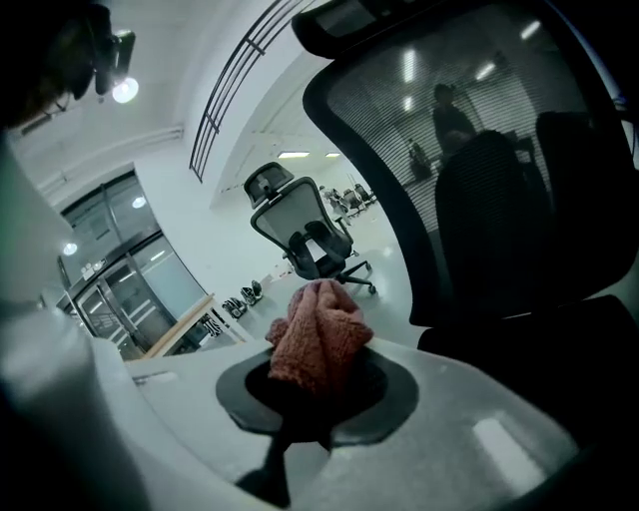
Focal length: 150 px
Prompt: What distance is pixel (397, 232) from the camera at?
Response: 21.0 cm

Prompt: I'd like to know how much farther pixel (367, 200) is than pixel (426, 195) from where the camera is.
Response: 569.1 cm

Prompt: Of pixel (375, 216) and pixel (382, 337), which is a longer way from the camera?
Response: pixel (375, 216)

Prompt: Depth estimate for pixel (195, 284), please.
Response: 266.6 cm

Prompt: Give me the direct distance from pixel (397, 232) to pixel (426, 195).
Response: 6.6 cm

